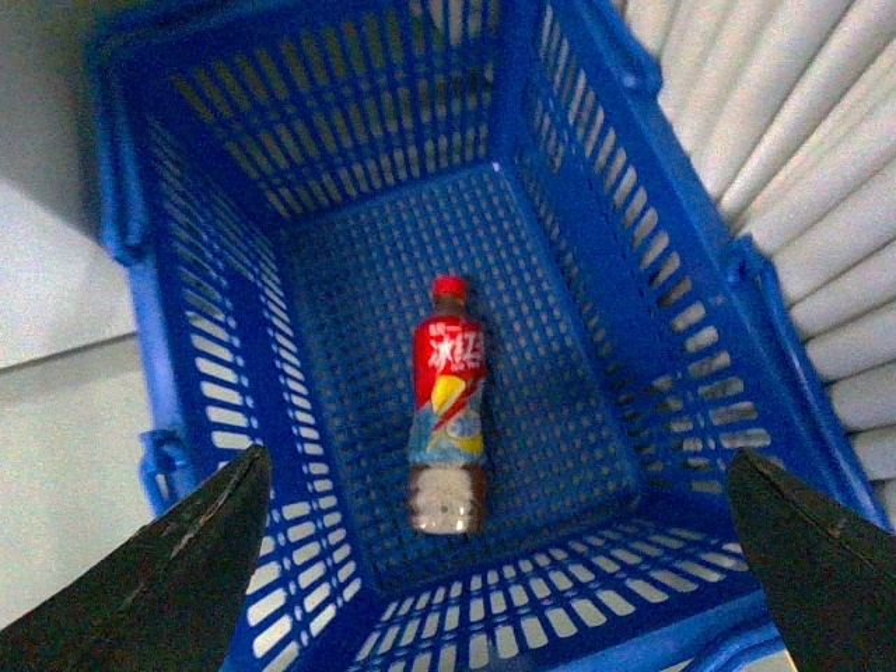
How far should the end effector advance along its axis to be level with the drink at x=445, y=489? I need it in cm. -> roughly 25.3 centimeters
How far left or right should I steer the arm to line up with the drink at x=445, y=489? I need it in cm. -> 1.1 centimeters to the left
